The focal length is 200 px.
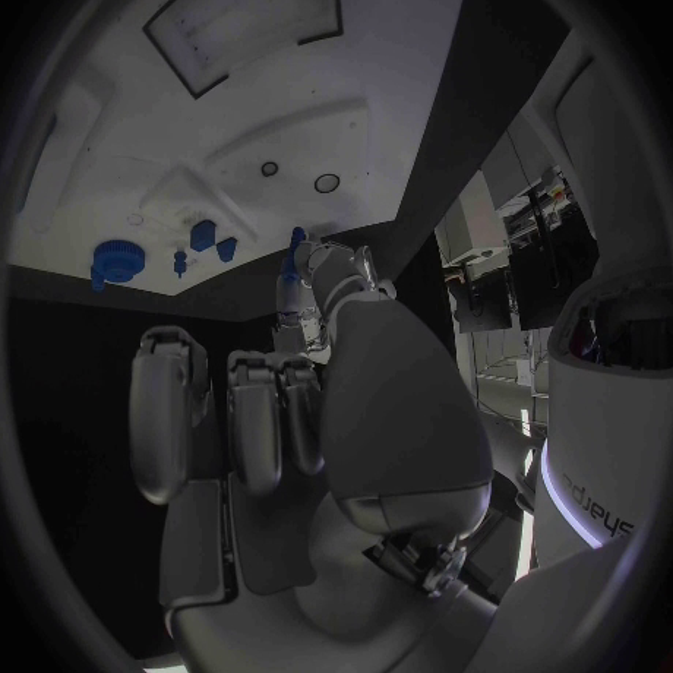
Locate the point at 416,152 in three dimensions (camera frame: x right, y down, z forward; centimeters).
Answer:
(6.8, -12.3, 13.0)

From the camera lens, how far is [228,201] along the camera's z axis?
133mm

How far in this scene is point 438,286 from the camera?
4.206 ft

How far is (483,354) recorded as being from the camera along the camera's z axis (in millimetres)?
2422

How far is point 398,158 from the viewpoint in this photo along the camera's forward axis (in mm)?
136

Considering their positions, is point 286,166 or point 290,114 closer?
point 290,114

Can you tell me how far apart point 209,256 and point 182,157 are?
13.9 centimetres

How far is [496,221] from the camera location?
1.049 m

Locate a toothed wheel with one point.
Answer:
(114, 259)

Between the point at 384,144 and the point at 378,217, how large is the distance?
107mm

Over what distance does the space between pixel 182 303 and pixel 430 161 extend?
17.88 inches

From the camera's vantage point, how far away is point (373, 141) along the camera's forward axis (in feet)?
0.380

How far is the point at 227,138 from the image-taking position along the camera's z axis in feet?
0.286

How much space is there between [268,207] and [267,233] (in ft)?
0.146

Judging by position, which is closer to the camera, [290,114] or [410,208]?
[290,114]

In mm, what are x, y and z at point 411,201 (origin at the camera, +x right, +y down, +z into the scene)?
(90, -128, 203)

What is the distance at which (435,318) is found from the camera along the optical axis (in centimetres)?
126.0

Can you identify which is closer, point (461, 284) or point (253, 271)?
point (253, 271)
